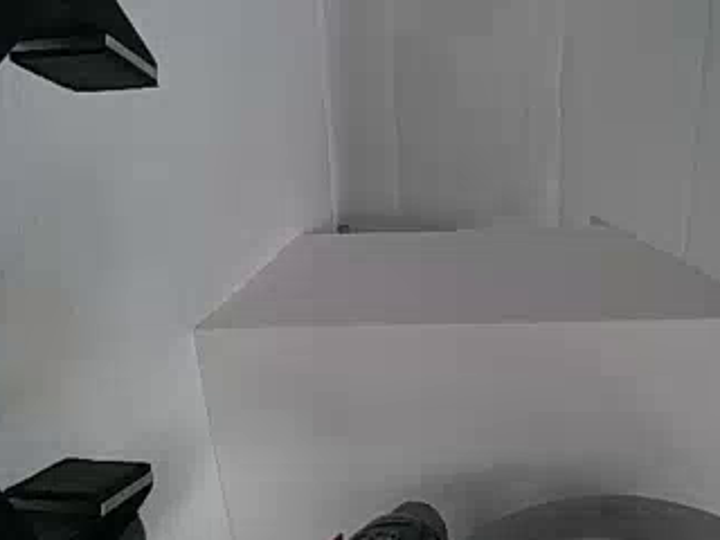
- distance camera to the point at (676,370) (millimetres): 312
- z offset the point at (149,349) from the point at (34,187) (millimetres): 80
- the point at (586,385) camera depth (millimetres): 324
